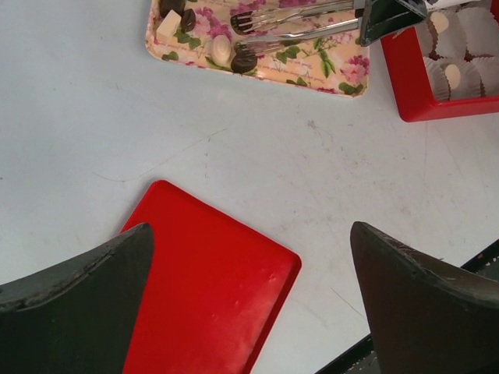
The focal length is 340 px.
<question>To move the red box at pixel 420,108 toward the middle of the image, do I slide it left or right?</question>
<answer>left</answer>
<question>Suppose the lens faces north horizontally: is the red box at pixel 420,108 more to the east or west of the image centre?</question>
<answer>east</answer>
